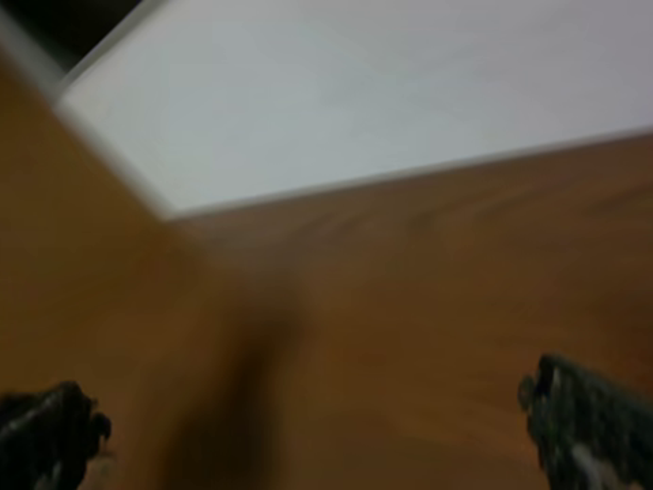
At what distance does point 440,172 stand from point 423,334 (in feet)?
0.803

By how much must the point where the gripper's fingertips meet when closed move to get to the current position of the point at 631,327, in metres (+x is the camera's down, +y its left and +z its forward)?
(0.025, -0.226, 0.237)

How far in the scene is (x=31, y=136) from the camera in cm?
83.5

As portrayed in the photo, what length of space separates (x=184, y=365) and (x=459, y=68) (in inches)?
20.09

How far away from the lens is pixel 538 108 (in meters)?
0.489

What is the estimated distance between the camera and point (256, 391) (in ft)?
1.618

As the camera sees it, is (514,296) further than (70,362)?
No

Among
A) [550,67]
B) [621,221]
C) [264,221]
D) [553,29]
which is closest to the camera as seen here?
[621,221]

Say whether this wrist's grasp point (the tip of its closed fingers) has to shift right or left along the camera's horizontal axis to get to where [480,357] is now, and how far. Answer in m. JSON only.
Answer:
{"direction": "right", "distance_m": 0.135}

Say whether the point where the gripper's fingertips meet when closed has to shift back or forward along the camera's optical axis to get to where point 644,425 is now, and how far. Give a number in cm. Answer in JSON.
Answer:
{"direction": "back", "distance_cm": 2.6}

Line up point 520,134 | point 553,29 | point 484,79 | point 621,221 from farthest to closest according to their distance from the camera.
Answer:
point 520,134
point 484,79
point 553,29
point 621,221

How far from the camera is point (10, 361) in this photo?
0.778 m

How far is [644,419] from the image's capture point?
6.9 cm

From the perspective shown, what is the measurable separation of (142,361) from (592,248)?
0.614 metres

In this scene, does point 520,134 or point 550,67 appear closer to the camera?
point 550,67

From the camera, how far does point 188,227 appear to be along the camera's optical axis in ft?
3.085

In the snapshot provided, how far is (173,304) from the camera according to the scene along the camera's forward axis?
74.5 centimetres

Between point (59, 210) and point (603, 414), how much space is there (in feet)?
3.257

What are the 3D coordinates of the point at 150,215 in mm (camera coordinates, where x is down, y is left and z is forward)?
(-69, 413, 1007)

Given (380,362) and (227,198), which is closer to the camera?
(380,362)

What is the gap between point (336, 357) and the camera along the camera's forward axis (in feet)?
1.521

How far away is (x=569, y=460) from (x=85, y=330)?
96.8cm

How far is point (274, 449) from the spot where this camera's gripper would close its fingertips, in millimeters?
374

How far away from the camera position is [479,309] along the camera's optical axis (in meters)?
0.410

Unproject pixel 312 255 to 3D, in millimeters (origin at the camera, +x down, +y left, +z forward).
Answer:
(14, 21, 616)

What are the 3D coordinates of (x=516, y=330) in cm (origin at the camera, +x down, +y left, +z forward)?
(7.1, -15.7, 37.8)

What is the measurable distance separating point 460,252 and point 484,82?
0.188 metres
